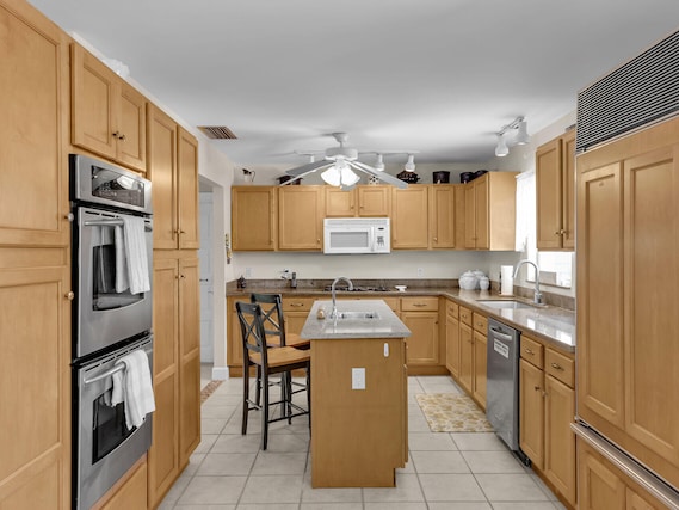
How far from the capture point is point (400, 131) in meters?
4.21

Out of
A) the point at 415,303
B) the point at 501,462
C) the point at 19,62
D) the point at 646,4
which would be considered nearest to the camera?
the point at 19,62

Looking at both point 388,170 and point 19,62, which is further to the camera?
point 388,170

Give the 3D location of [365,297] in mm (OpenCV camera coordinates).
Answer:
(303, 495, 5112)

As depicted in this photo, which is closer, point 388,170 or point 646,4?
point 646,4

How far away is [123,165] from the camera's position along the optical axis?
6.58ft

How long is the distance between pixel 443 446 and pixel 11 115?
10.3 feet

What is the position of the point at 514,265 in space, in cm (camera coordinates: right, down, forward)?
(191, 12, 481)

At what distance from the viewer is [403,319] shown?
16.6ft

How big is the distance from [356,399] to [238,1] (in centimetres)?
218

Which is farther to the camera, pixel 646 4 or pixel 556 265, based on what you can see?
pixel 556 265

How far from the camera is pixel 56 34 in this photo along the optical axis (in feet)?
4.84

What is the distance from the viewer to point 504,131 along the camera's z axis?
4.18 meters

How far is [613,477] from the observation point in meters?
1.69

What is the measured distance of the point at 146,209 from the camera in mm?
2140

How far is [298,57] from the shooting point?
2651 mm

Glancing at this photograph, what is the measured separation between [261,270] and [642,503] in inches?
187

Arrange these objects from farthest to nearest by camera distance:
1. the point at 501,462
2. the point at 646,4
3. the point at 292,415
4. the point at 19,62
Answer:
the point at 292,415 > the point at 501,462 > the point at 646,4 > the point at 19,62

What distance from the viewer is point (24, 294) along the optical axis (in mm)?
1336

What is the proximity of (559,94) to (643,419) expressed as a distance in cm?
254

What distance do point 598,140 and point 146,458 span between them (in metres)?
2.53

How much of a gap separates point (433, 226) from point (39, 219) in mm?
4566

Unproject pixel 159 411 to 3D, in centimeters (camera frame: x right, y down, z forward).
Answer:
(-95, 82, 233)
